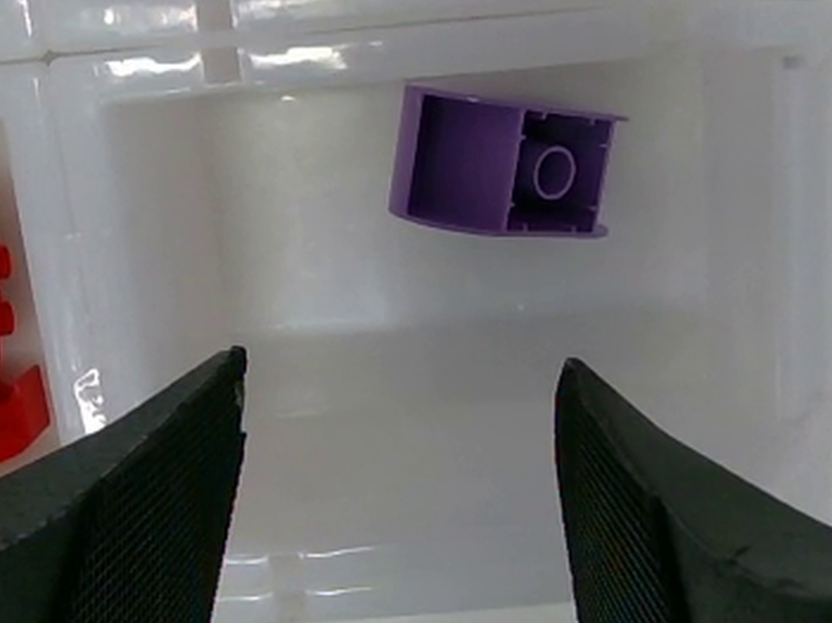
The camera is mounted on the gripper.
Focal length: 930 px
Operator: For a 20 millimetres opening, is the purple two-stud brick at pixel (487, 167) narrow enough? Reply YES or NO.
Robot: NO
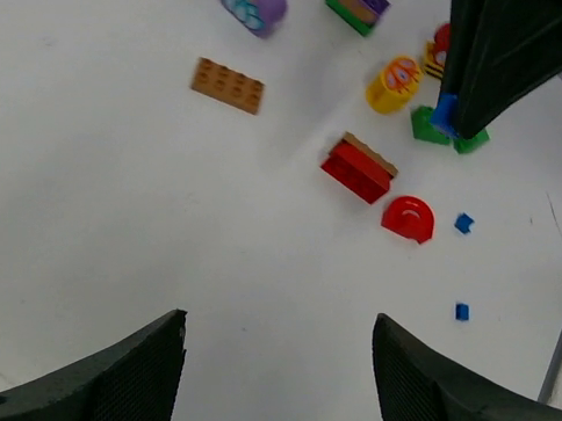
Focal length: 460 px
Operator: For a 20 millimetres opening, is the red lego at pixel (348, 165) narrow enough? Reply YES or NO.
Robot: NO
